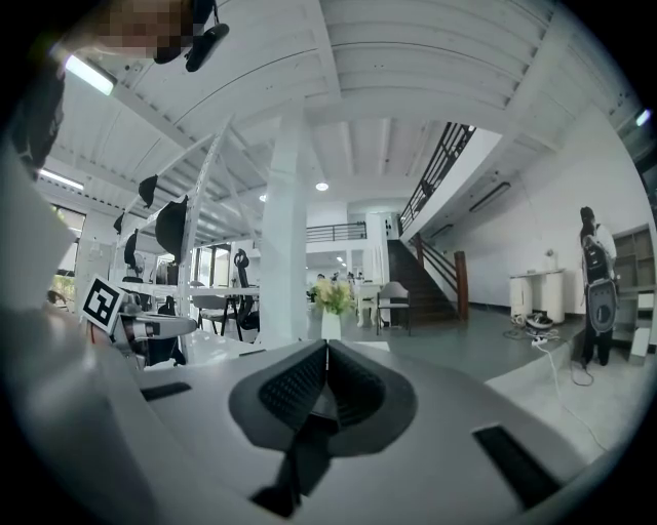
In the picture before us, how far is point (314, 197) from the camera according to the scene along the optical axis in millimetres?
6131

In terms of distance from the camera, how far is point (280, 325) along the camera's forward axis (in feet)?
2.649

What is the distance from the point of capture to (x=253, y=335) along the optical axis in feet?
4.938

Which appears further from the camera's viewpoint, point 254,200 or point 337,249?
point 337,249

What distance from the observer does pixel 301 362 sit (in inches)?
3.05

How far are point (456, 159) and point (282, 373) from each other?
373.2cm

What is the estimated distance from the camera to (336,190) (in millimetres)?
5853

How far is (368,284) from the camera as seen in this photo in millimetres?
2638

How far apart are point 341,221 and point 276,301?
5.670 m

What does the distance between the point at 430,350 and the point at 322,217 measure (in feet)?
19.044

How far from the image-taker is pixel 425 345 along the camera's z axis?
5.375 ft

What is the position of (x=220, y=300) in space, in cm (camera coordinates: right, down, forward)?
(-111.1, 36.9, 133.2)

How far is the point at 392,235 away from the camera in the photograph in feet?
19.178

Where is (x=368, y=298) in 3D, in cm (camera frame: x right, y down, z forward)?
(67.6, 64.3, 277.1)

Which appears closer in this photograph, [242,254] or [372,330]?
[242,254]

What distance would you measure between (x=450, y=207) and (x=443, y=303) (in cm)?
209.3

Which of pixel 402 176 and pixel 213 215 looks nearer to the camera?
pixel 213 215
